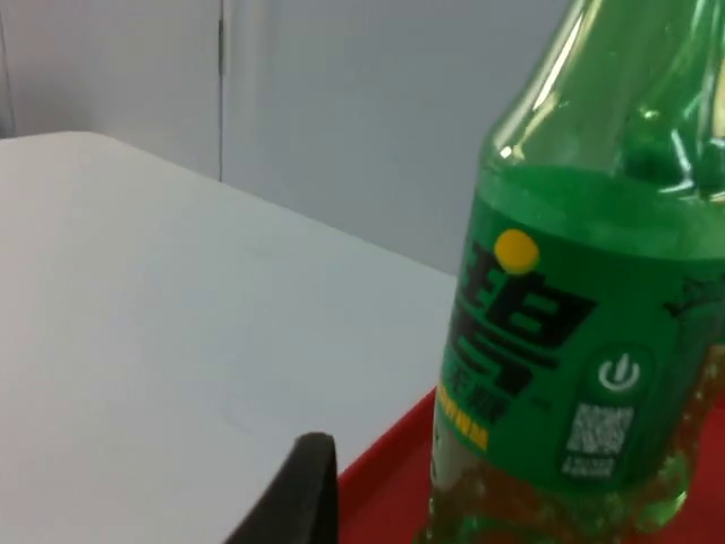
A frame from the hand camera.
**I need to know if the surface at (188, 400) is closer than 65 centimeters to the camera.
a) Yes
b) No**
a) Yes

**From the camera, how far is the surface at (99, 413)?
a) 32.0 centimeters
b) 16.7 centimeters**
a) 32.0 centimeters

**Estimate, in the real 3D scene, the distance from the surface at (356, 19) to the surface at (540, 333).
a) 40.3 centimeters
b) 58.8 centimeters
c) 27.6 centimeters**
a) 40.3 centimeters

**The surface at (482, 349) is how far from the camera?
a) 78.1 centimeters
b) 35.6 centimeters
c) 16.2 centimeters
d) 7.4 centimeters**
c) 16.2 centimeters

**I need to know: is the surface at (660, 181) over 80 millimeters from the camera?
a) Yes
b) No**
a) Yes

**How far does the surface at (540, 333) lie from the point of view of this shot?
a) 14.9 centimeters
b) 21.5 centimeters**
a) 14.9 centimeters

